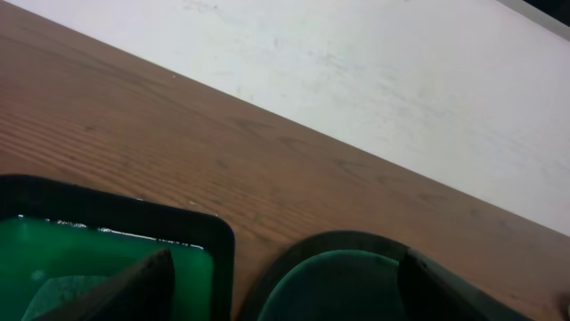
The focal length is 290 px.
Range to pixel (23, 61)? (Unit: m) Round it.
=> 0.42 m
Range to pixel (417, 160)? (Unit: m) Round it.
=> 0.67 m
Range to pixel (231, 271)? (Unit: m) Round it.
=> 0.24 m
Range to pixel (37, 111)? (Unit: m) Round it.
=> 0.35 m
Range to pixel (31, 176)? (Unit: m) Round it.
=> 0.23 m
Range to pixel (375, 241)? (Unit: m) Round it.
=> 0.37 m
